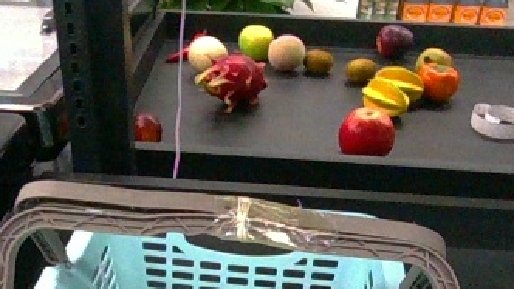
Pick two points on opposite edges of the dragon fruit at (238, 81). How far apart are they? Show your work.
True size ~ 11.2 cm
Edges: (217, 61), (258, 100)
Size in the image = sqrt((258 - 217)**2 + (100 - 61)**2) = 57 px
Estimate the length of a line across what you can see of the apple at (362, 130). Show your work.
True size ~ 9.6 cm
Edges: (340, 129), (395, 133)
Size in the image = sqrt((395 - 340)**2 + (133 - 129)**2) = 55 px
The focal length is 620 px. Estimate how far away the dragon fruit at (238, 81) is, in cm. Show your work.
Distance from the camera = focal length * true size / size in the image = 620 * 11.2 / 57 = 121.8 cm
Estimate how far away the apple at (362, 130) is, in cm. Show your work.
Distance from the camera = focal length * true size / size in the image = 620 * 9.6 / 55 = 108.2 cm
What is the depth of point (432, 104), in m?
1.34
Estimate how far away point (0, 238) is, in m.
0.37
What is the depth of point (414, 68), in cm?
151.3
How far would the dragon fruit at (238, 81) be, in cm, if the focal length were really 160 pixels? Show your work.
Distance from the camera = focal length * true size / size in the image = 160 * 11.2 / 57 = 31.4 cm
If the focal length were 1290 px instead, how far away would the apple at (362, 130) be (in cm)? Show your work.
Distance from the camera = focal length * true size / size in the image = 1290 * 9.6 / 55 = 225.2 cm
